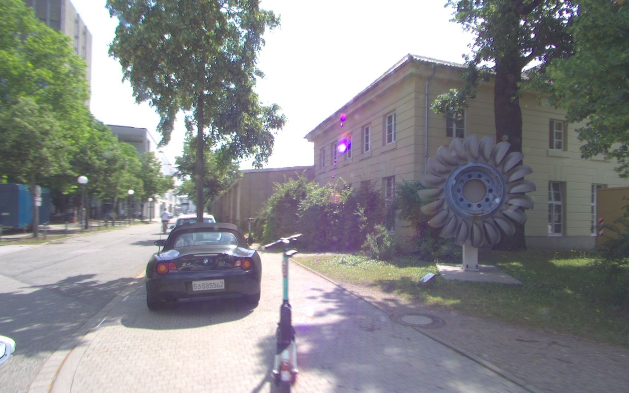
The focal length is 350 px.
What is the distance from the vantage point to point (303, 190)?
15.8m

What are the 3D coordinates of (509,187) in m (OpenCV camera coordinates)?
(4.33, -0.20, 7.64)

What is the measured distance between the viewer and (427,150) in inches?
607

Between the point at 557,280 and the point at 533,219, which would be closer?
the point at 557,280

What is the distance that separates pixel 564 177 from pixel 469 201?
13871 millimetres

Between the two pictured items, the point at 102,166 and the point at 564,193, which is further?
the point at 102,166

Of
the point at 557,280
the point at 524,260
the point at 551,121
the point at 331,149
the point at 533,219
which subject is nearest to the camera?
the point at 557,280

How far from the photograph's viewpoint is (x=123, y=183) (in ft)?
129

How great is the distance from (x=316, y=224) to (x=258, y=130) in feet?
20.6

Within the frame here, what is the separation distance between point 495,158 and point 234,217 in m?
29.5

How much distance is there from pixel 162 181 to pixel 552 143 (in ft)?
167

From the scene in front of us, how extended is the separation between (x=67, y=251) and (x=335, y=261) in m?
11.4

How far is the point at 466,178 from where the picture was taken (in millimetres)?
7899

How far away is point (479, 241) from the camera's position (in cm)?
761

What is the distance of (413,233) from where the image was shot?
15124 mm

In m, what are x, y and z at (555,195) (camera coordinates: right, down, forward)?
(13.27, -0.07, 18.89)

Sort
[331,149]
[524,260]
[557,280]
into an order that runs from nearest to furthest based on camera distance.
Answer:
[557,280]
[524,260]
[331,149]

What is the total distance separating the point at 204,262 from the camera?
203 inches

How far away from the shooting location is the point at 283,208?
15.3 m

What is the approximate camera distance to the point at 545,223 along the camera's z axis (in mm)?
17544

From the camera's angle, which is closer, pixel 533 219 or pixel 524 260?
pixel 524 260

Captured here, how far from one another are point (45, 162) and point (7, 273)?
501 inches

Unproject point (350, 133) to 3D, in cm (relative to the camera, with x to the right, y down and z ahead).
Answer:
(233, -387, 2236)
